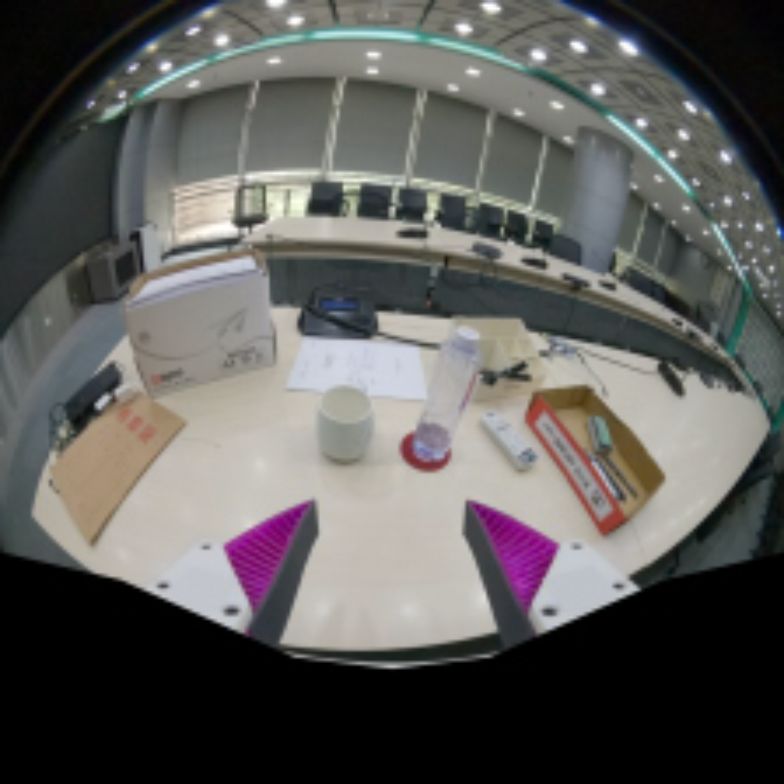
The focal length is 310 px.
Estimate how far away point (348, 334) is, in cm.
78.0
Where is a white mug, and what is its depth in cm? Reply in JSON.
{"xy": [341, 442], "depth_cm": 44.7}
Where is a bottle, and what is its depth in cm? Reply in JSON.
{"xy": [456, 372], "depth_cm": 40.2}
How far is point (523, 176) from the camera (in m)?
4.538
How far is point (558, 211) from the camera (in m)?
5.138
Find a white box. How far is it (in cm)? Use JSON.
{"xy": [204, 320], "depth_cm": 49.0}
